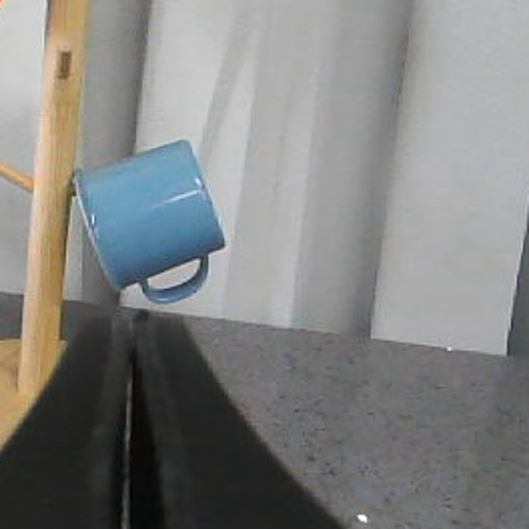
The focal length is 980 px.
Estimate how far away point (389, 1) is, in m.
0.658
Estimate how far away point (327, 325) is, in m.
0.727
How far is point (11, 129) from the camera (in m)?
0.700
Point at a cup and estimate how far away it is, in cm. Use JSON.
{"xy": [147, 209], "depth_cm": 52.2}
